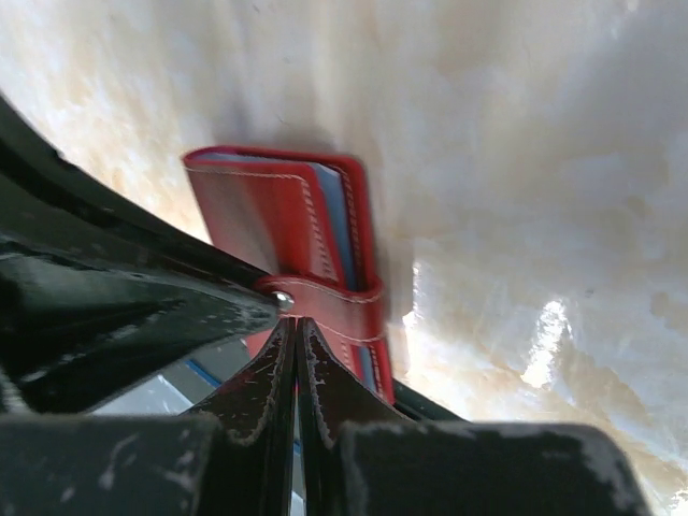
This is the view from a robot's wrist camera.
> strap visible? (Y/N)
Y
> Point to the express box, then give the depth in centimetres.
I can't tell, because I don't see any express box.
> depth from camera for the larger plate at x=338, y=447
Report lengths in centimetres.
I don't see the larger plate anywhere in the frame.
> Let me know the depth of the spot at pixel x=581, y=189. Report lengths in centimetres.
10.4cm
